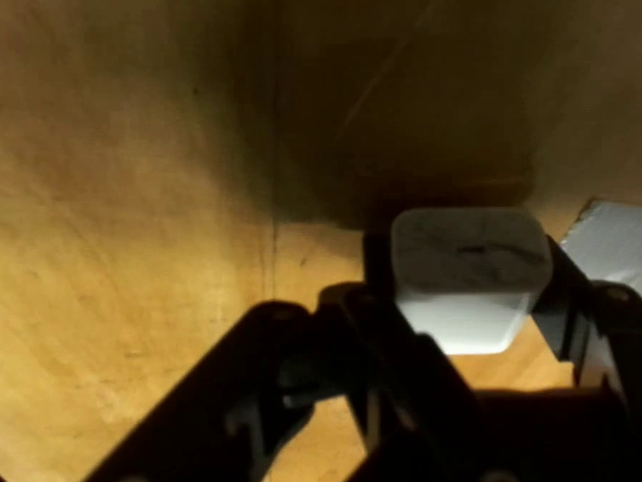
Question: Tell me the distance from the camera to the spot at pixel 55,247. Tell me briefly.
Answer: Close to 164 millimeters.

Question: What's the depth of the adaptor at 471,255 in this frame? Tell me briefly.
Answer: Roughly 132 millimeters from the viewpoint.

Question: How far is the spot at pixel 202,253 beyond the spot at pixel 310,165 as seen from the camera? Tell me briefly.
Answer: About 26 millimeters.

Question: I want to know how far the spot at pixel 555,203 is from the camera. Tell me briefly.
Answer: Roughly 154 millimeters from the viewpoint.

Question: Distance from camera to the spot at pixel 267,18: does it exceed 50 millimeters? Write 1 for yes and 0 for no.
Answer: 1

Question: From where this photo was taken, how far away is the spot at pixel 46,253? Tell me briefly.
Answer: 165 millimeters.

